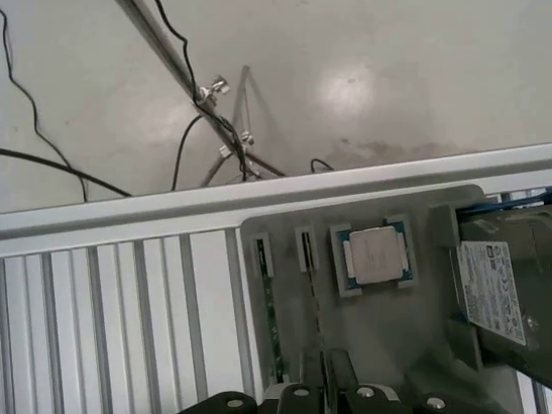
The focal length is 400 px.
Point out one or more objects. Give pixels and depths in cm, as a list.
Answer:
- slatted desk (92, 327): 34.1 cm
- ram (316, 307): 32.5 cm
- processor (374, 259): 31.4 cm
- grey tray (395, 338): 32.3 cm
- hard drive (516, 297): 22.7 cm

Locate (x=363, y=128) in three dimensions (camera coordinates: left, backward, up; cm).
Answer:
(-27.4, -122.8, 24.3)

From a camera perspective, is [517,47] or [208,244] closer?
[208,244]

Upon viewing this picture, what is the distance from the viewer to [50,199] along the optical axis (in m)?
1.238

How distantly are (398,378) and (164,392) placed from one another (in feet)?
0.638

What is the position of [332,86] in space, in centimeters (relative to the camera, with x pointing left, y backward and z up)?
(-17.8, -124.6, 37.9)

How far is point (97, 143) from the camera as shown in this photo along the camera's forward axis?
1248 mm

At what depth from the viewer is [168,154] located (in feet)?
4.055

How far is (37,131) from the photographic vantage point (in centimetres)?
126.0

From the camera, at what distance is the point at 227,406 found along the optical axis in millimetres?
97

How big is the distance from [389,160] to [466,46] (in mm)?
455

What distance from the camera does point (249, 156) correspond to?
2.819ft

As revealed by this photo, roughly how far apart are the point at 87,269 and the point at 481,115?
4.075 ft

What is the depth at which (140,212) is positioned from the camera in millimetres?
347

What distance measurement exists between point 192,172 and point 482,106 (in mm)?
932

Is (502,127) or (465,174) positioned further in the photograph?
(502,127)

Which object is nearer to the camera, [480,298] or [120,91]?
[480,298]

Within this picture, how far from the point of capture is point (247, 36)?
1273 millimetres
